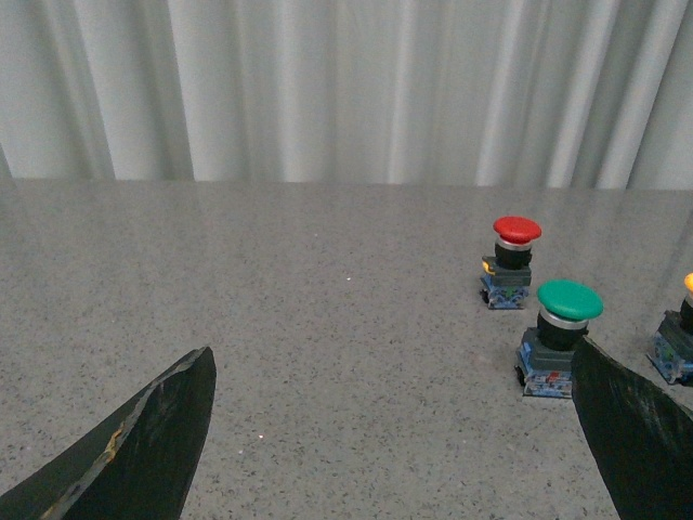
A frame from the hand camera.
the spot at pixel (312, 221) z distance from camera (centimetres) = 54.4
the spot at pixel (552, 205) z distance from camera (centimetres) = 60.5
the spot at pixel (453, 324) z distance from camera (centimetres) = 36.2
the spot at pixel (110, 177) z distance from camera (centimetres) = 70.3
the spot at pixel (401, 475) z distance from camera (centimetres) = 24.1
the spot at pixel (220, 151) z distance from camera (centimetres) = 66.2
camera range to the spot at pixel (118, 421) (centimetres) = 7.2
